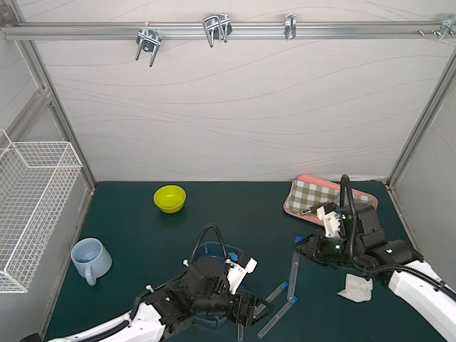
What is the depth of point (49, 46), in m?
0.876
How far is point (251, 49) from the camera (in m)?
0.880
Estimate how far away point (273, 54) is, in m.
0.892
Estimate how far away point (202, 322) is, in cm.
85.2
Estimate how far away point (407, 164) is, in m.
1.181
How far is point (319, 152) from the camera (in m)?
1.176
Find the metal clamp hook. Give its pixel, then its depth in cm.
(216, 27), 78.4 cm
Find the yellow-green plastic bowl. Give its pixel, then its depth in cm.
(168, 198), 114.6 cm
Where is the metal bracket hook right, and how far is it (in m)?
(447, 26), 0.780 m
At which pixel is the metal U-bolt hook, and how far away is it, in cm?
(148, 39), 80.8 cm
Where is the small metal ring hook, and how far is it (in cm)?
(290, 31), 79.4 cm
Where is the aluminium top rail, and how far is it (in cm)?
(8, 31), 78.8 cm
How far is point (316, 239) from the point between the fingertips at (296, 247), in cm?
11.2
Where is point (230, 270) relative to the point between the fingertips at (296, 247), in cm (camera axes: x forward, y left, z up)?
-10.2, 16.5, -3.9
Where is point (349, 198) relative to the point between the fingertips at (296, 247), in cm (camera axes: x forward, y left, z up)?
-19.2, -6.3, 11.6
